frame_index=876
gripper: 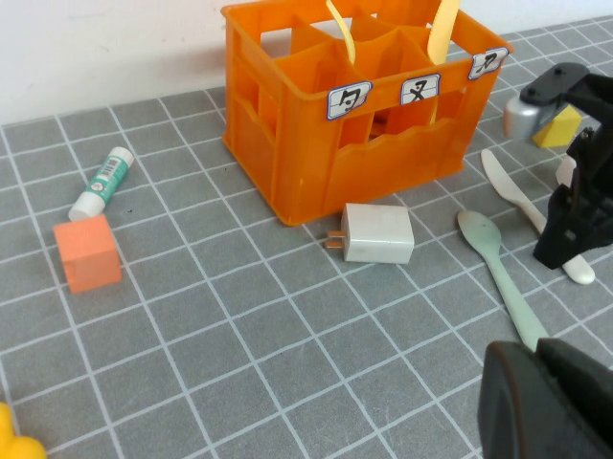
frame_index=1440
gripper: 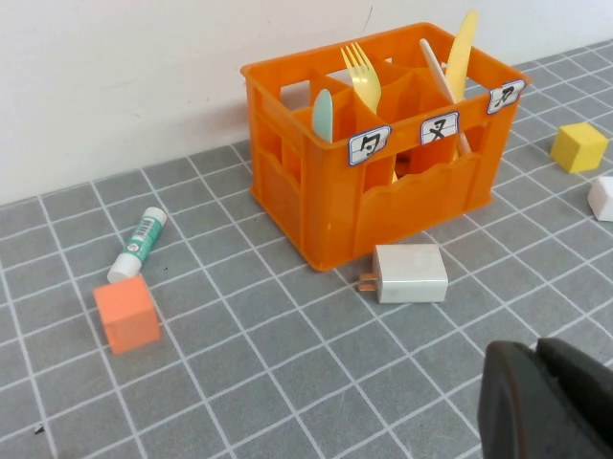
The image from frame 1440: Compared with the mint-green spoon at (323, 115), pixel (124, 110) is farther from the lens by 13.2 centimeters.
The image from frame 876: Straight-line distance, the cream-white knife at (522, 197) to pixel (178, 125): 34.2 centimeters.
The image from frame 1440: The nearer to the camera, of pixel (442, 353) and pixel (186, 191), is pixel (442, 353).
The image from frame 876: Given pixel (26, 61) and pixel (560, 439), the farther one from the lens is pixel (26, 61).
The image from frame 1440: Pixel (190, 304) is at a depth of 47.3 centimeters.
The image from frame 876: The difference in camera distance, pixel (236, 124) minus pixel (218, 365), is 11.9 centimeters.
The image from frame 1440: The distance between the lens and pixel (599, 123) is 68.7 centimeters.
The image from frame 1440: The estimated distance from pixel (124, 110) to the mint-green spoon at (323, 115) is 23.3 centimeters.
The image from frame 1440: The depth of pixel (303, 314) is 46.7 centimeters.
